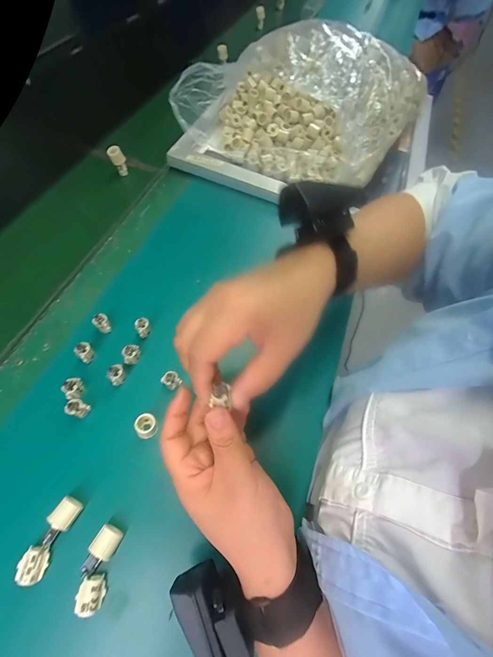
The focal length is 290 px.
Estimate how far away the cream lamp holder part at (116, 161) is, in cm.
47.3
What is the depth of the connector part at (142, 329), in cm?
33.0
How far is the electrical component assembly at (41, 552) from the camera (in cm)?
23.8
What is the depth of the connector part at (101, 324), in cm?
32.8
